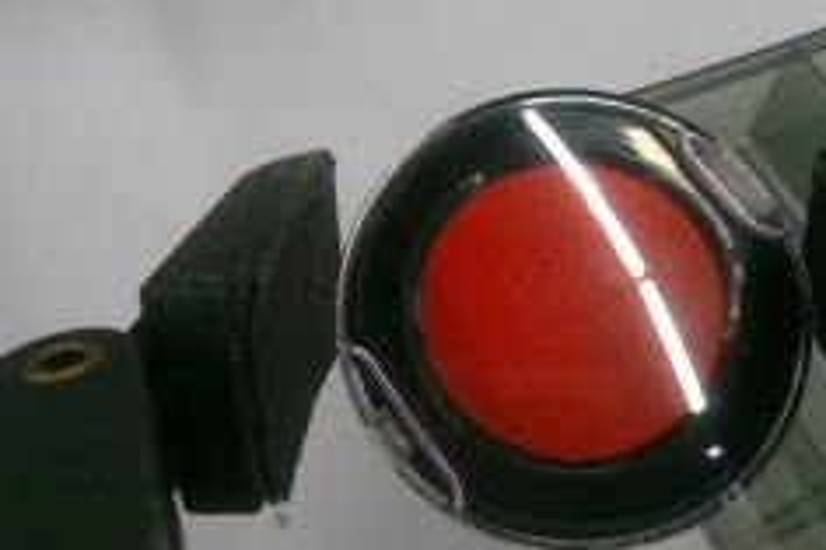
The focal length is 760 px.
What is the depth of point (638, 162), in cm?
9.3
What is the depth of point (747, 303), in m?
0.087
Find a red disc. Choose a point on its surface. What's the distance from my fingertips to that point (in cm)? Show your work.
Where the fingertips would meet: pixel (577, 264), depth ≈ 11.2 cm
Red disc: pixel (572, 292), depth ≈ 8.9 cm
Forward = object depth − fingertip depth = 8.9 − 11.2 = -2.3 cm
Right of the fingertips ≈ -0.2 cm
Down from the fingertips ≈ 0.2 cm
Distance = √(forward² + right² + down²) = √((-2.3)² + (-0.2)² + 0.2²) = 2.3 cm
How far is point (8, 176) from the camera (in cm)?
20.8
